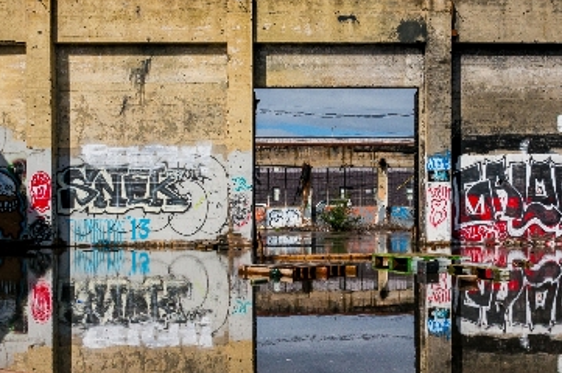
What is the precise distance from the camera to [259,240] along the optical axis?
23725 millimetres

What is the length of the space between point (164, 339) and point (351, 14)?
15704mm

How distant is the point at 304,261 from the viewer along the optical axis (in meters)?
19.7

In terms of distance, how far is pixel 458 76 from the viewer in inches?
995

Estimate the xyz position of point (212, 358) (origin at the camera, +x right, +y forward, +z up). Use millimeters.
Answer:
(-635, 9586, -1599)

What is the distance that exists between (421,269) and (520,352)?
989 cm

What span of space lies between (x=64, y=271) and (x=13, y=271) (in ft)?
3.77

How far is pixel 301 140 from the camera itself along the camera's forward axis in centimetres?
4661

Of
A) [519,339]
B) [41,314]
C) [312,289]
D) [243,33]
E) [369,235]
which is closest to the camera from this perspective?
[519,339]

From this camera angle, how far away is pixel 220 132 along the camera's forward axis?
1000 inches

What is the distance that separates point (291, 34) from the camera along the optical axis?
81.9 ft

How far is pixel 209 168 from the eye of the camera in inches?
1002

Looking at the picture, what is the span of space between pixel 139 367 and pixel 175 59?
17.1 meters

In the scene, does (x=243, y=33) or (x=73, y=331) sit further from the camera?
(x=243, y=33)

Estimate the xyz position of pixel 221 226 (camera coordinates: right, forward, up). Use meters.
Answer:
(-1.46, 25.60, -0.99)

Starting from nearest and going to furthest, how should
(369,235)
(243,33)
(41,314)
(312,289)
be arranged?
(41,314), (312,289), (243,33), (369,235)

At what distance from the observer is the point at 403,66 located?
25271 mm

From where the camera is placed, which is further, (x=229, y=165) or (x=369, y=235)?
(x=369, y=235)

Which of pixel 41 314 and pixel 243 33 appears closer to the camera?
pixel 41 314

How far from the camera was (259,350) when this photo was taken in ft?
32.9

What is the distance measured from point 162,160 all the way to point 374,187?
73.2 feet

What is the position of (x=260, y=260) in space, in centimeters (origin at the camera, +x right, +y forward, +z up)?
(-41, 2099, -151)

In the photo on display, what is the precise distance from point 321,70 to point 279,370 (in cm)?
1695
